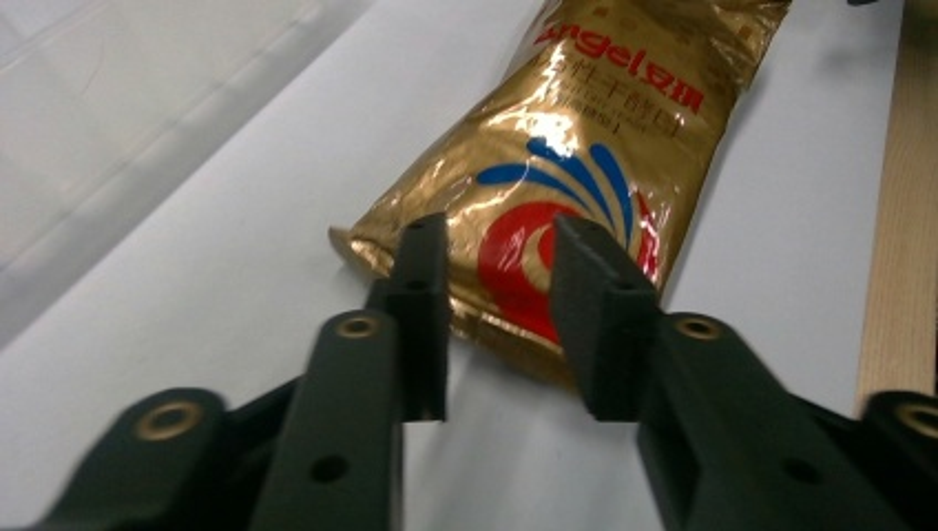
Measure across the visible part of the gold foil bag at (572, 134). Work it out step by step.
Actual size ≈ 7.9 cm
Opposite edges: (508, 75), (682, 237)
Apparent size = √((682 - 508)² + (237 - 75)²) = 238 px
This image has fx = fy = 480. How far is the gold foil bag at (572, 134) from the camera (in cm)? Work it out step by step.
Distance = focal length × actual size / apparent size = 480 × 7.9 / 238 = 15.9 cm
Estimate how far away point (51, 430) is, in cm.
12.5
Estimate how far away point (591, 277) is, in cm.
8.6
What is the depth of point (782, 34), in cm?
23.6
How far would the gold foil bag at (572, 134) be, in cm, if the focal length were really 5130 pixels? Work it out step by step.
Distance = focal length × actual size / apparent size = 5130 × 7.9 / 238 = 170.3 cm
